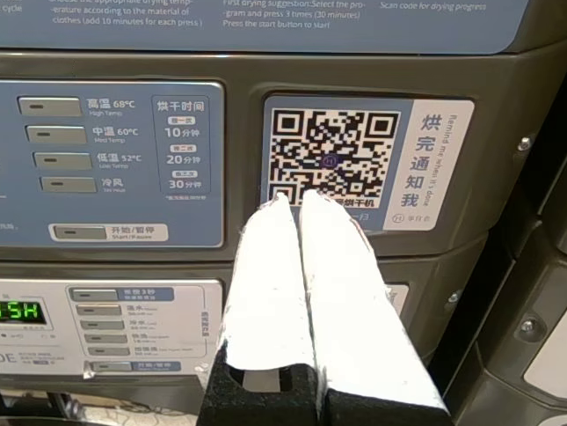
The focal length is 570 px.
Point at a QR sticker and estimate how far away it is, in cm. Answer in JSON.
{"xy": [330, 143], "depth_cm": 28.6}
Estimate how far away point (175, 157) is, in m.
0.281
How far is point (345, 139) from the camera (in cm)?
28.5
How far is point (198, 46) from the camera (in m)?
0.242
